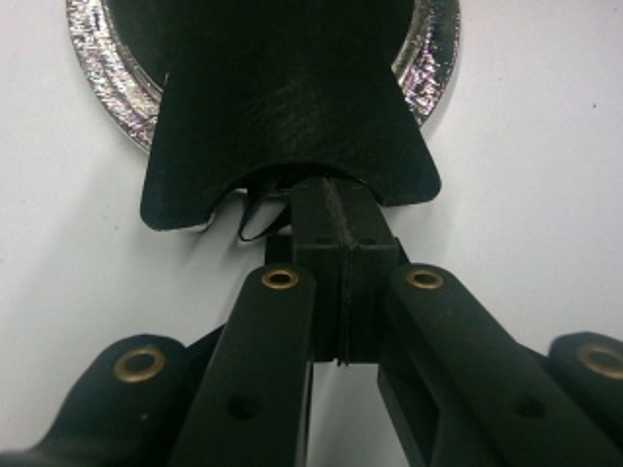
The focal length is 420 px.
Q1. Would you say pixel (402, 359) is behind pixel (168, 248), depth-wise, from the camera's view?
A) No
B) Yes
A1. A

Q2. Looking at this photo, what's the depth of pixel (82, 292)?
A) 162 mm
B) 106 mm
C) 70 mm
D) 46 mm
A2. B

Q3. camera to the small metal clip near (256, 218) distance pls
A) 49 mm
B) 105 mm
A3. B

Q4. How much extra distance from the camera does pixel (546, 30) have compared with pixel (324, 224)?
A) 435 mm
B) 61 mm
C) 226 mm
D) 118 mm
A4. B

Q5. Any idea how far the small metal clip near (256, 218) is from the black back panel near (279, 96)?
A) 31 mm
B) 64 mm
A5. A

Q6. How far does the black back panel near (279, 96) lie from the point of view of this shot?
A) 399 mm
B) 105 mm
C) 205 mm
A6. B

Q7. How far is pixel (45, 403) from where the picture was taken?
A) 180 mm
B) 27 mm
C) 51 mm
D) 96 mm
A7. D

